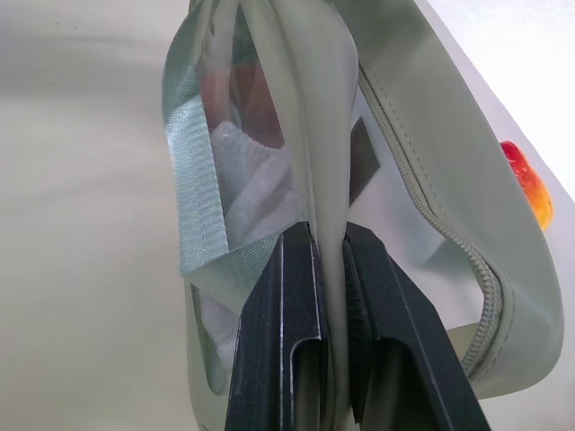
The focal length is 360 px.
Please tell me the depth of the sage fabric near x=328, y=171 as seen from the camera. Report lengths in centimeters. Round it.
8 centimeters
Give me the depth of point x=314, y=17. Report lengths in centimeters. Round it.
10 centimeters
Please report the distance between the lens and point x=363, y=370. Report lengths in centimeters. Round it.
6 centimeters
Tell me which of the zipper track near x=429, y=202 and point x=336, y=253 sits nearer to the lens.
point x=336, y=253
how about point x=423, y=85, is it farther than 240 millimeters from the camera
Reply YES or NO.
NO
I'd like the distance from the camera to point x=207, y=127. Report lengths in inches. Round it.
6 inches
